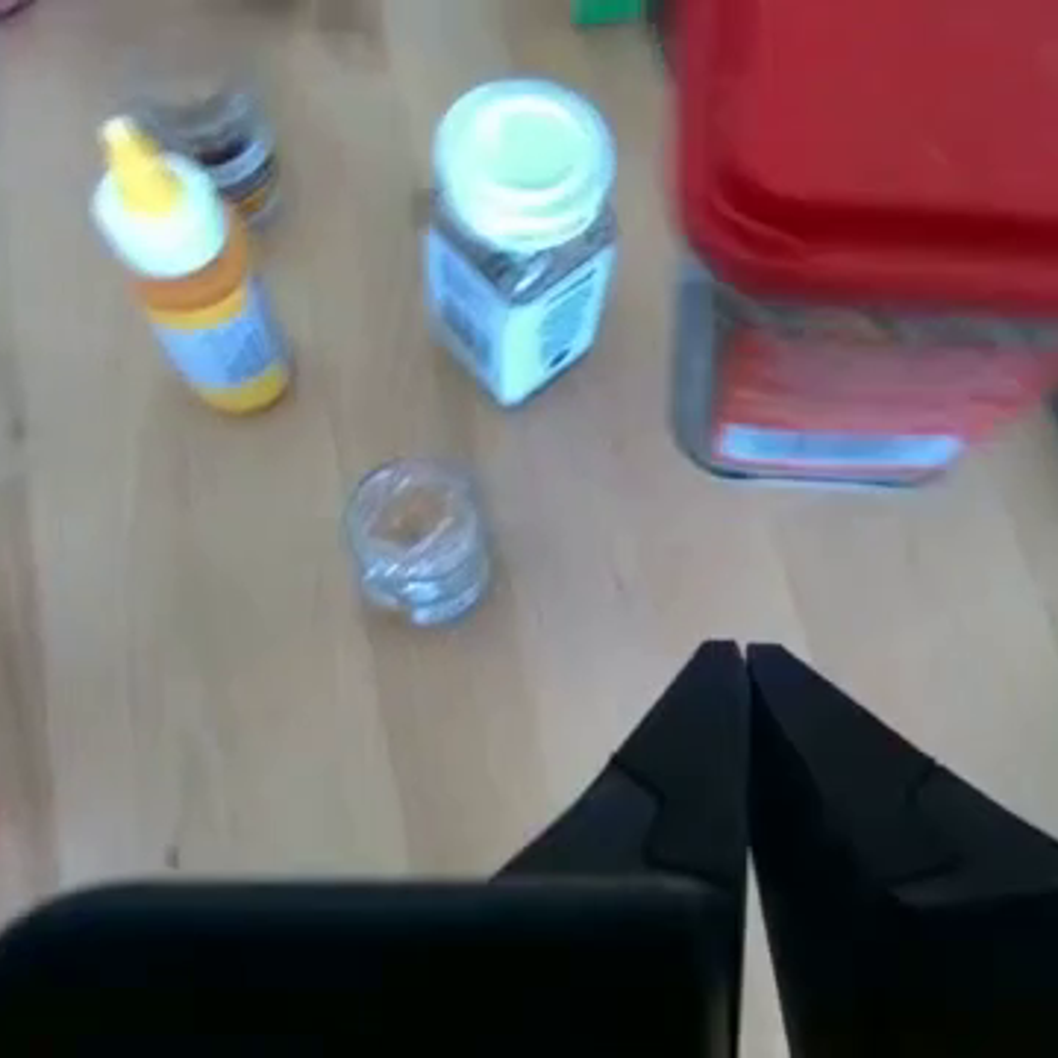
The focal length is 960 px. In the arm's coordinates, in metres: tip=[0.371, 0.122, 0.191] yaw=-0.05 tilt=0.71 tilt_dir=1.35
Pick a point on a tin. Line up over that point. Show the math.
Tin: pixel (959, 239)
Going straight down, the gripper lands at: (598, 794)
Offset right in the picture ≈ 0.007 m
Offset up in the picture ≈ 0.028 m
Picture right, in the arm's axes = (cos(yaw), sin(yaw)) = (cos(-0.05), sin(-0.05)) = (0.999, -0.050)
Picture up, in the arm's axes = (-sin(yaw), cos(yaw)) = (0.050, 0.999)
Move = offset right × picture right + offset up × picture up = 0.007 × (0.999, -0.050) + 0.028 × (0.050, 0.999) = (0.008, 0.028) m
New position = tip + move = (0.371, 0.122) + (0.008, 0.028) = (0.379, 0.150) m
Length of the move = √(0.008² + 0.028²) = 0.029 m
Lined up before moving (within 0.02 m)? 0.029 ≥ 0.02, so no
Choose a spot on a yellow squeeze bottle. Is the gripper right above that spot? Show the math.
Yellow squeeze bottle: pixel (195, 280)
Going straight down, the gripper lands at: (598, 794)
Offset right in the picture ≈ -0.116 m
Offset up in the picture ≈ 0.122 m
Picture right, in the arm's axes = (cos(yaw), sin(yaw)) = (cos(-0.05), sin(-0.05)) = (0.999, -0.050)
Picture up, in the arm's axes = (-sin(yaw), cos(yaw)) = (0.050, 0.999)
Move = offset right × picture right + offset up × picture up = -0.116 × (0.999, -0.050) + 0.122 × (0.050, 0.999) = (-0.110, 0.128) m
New position = tip + move = (0.371, 0.122) + (-0.110, 0.128) = (0.261, 0.250) m
Length of the move = √((-0.110)² + 0.128²) = 0.169 m
Lined up (within 0.02 m)? 0.169 ≥ 0.02, so no
